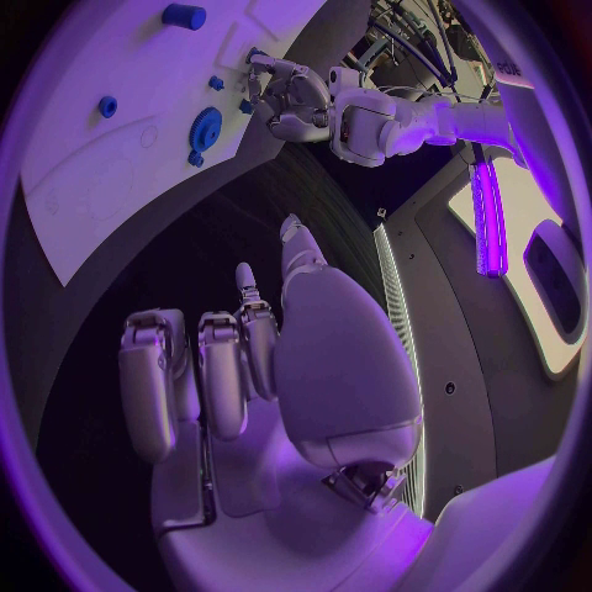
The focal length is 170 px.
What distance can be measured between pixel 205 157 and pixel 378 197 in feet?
9.692

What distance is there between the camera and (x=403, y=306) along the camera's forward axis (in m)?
1.412

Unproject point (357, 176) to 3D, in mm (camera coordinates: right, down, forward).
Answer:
(1091, -1576, 2350)

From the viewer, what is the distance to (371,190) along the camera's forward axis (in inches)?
93.89

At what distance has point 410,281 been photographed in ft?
4.902

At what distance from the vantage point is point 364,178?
91.53 inches

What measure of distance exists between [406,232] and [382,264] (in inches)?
20.65

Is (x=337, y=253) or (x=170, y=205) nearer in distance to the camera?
(x=170, y=205)

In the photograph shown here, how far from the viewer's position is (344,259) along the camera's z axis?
1381mm

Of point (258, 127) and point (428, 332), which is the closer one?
point (258, 127)

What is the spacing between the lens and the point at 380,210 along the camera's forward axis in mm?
2500

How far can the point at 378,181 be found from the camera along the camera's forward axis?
2285mm

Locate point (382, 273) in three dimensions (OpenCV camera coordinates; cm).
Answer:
(118.4, -23.6, 193.8)

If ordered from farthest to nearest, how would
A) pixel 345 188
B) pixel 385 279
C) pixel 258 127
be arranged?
pixel 345 188, pixel 385 279, pixel 258 127

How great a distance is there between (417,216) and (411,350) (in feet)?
5.511

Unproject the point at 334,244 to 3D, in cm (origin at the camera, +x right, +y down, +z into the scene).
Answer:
(37.6, -35.2, 136.8)

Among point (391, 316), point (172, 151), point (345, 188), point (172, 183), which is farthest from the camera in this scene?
point (345, 188)

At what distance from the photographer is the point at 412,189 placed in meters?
2.137

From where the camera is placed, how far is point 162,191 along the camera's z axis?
0.607ft

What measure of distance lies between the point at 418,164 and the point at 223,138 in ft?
10.297

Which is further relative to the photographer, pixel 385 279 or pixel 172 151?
pixel 385 279

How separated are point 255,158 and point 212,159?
0.887ft

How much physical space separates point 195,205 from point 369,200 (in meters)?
2.895
